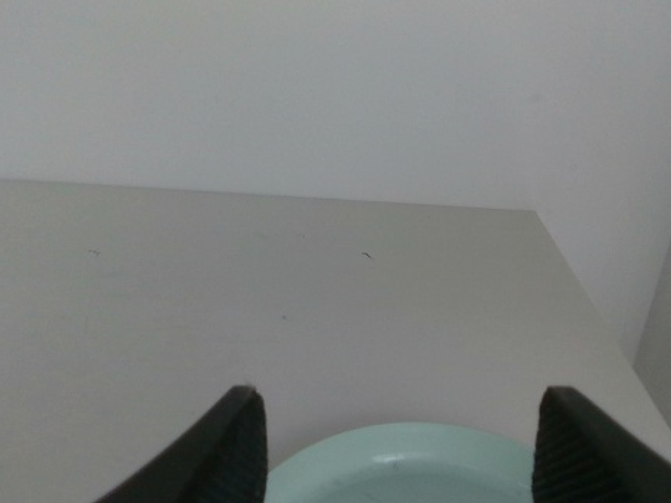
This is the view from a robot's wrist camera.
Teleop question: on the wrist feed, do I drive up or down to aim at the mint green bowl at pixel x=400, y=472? down
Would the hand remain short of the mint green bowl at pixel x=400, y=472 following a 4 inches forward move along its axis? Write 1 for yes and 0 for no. 1
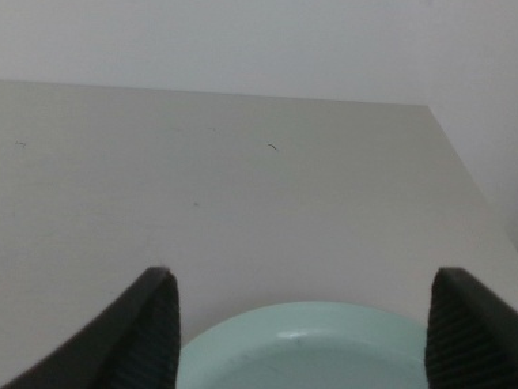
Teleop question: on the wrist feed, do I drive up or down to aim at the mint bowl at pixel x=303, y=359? down
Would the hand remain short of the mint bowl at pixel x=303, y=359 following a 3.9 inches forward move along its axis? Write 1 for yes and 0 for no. 1
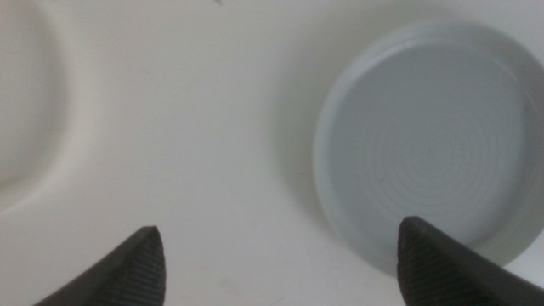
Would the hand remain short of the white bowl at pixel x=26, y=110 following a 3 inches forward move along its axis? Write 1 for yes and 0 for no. 1
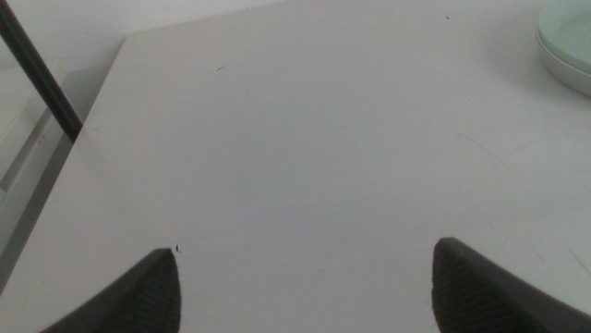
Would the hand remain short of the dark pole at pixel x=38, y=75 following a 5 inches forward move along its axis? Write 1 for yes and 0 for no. 1
